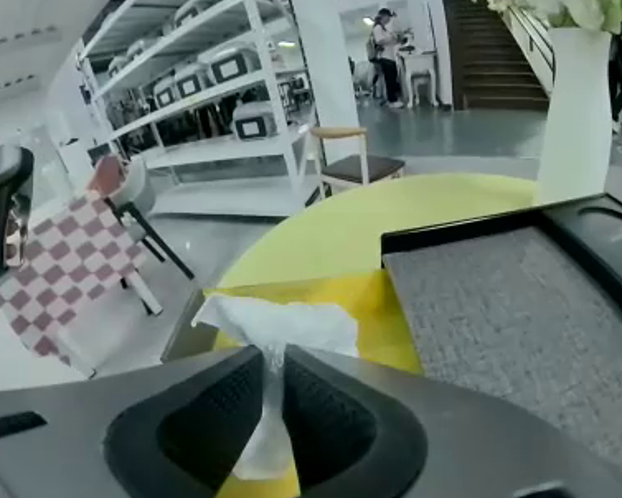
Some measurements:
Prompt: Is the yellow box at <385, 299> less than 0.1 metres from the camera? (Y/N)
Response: N

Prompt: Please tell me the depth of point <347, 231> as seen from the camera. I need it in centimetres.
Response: 38.1 centimetres, roughly.

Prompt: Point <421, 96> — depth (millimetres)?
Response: Roughly 3494 millimetres from the viewpoint.

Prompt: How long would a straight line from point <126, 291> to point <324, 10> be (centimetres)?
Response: It's about 238.7 centimetres.

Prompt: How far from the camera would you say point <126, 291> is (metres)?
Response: Roughly 1.472 metres.

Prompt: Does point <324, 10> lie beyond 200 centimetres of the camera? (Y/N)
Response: N

